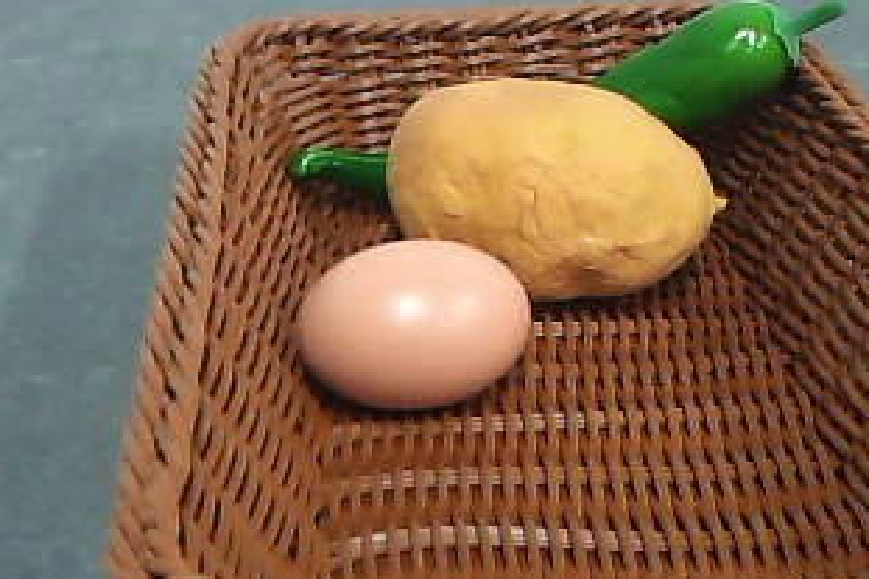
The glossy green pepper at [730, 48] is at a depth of 38.9 cm.
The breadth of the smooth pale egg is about 5.9 cm.
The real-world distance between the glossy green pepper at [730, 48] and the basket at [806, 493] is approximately 15.0 cm.
